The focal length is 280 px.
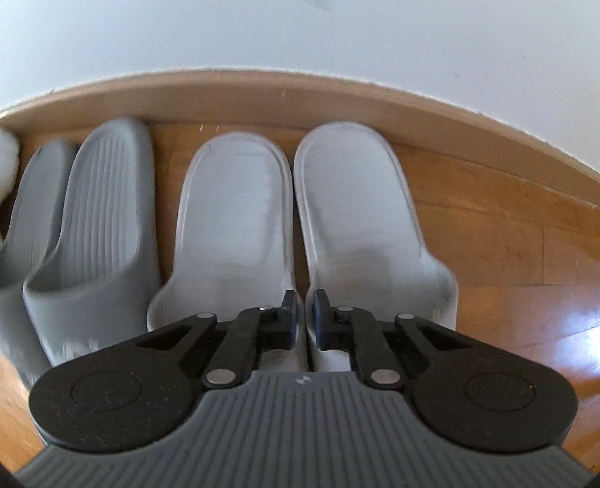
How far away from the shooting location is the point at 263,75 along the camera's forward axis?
0.185 meters

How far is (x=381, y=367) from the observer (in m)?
0.061

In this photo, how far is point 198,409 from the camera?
4.6 centimetres

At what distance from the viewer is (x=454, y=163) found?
25.8 centimetres

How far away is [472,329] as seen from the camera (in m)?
0.235

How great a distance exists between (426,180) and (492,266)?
122 mm

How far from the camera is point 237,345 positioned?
0.233 ft

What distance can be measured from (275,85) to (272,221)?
0.352ft

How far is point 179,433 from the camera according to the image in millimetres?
39

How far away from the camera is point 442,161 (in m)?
0.259

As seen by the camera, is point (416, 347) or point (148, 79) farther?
point (148, 79)

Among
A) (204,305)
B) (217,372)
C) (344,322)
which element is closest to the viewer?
(217,372)

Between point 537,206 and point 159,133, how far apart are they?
453 millimetres

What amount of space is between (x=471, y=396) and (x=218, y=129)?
262mm

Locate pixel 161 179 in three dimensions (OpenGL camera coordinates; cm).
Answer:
(-13.1, 4.7, -23.2)

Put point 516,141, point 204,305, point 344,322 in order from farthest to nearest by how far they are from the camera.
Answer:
point 516,141 → point 204,305 → point 344,322

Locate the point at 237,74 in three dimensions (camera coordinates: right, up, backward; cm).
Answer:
(-5.0, 11.8, -18.3)

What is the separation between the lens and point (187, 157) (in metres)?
0.238

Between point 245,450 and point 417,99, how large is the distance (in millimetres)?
234

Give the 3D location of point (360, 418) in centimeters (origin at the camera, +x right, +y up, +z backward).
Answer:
(1.1, -3.8, -4.6)

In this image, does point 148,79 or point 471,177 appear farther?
point 471,177

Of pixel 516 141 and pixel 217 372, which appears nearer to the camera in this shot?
pixel 217 372

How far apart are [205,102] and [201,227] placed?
120 mm
